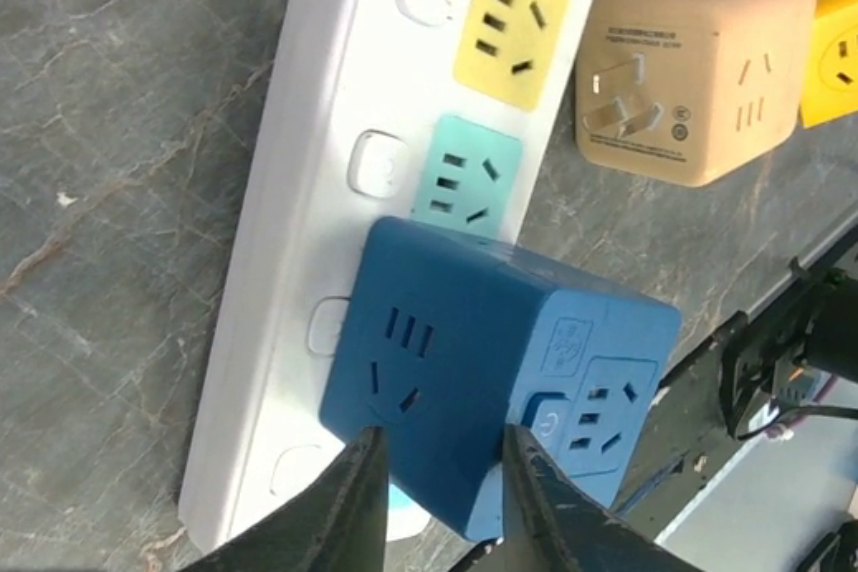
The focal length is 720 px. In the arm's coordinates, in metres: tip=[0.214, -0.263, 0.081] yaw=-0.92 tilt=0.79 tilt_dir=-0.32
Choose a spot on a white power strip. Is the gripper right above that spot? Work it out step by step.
White power strip: at (362, 95)
Spot straight below the gripper: (326, 361)
Error right in the image ≈ 0.017 m
Error up in the image ≈ 0.062 m
Image right, in the arm's axes = (cos(yaw), sin(yaw)) = (cos(-0.92), sin(-0.92)) = (0.606, -0.796)
Image up, in the arm's axes = (-sin(yaw), cos(yaw)) = (0.796, 0.606)
Move = error right * image right + error up * image up = 0.017 * (0.606, -0.796) + 0.062 * (0.796, 0.606) = (0.060, 0.024) m
Goal = tip + move = (0.214, -0.263) + (0.060, 0.024) = (0.274, -0.239) m
Length of the move = sqrt(0.060^2 + 0.024^2) = 0.065 m
Lined up (within 0.02 m)? 0.065 >= 0.02, so no
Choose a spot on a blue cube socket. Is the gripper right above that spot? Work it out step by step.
Blue cube socket: at (493, 338)
Spot straight below the gripper: (326, 361)
Error right in the image ≈ 0.015 m
Error up in the image ≈ 0.018 m
Image right, in the arm's axes = (cos(yaw), sin(yaw)) = (cos(-0.92), sin(-0.92)) = (0.606, -0.796)
Image up, in the arm's axes = (-sin(yaw), cos(yaw)) = (0.796, 0.606)
Move = error right * image right + error up * image up = 0.015 * (0.606, -0.796) + 0.018 * (0.796, 0.606) = (0.023, -0.001) m
Goal = tip + move = (0.214, -0.263) + (0.023, -0.001) = (0.237, -0.264) m
Length of the move = sqrt(0.023^2 + (-0.001)^2) = 0.023 m
Lined up (within 0.02 m)? 0.023 >= 0.02, so no
